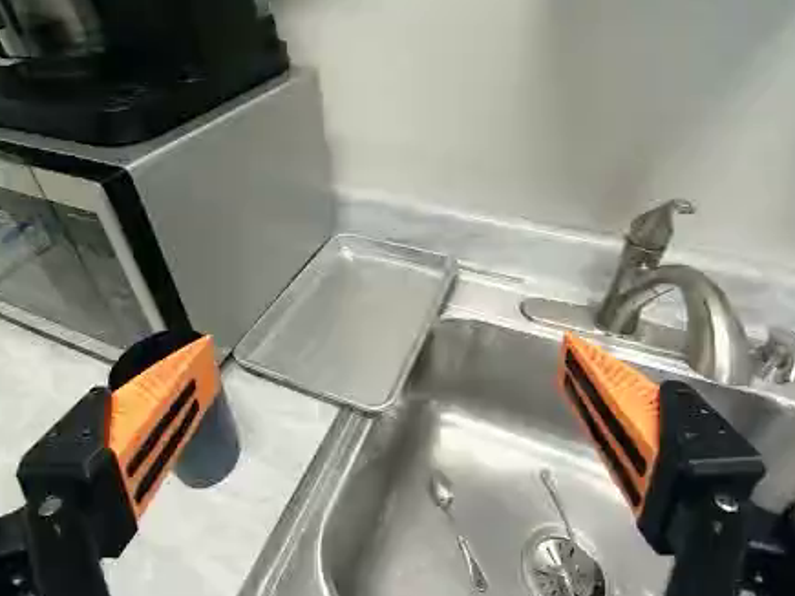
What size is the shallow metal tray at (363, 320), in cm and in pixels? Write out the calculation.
Actual span: about 23.0 cm
Edges: (290, 285), (419, 347)
Apparent span = sqrt((419 - 290)^2 + (347 - 285)^2) = 143 px
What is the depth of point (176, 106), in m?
0.447
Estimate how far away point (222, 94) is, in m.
0.500
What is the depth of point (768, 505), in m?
0.584
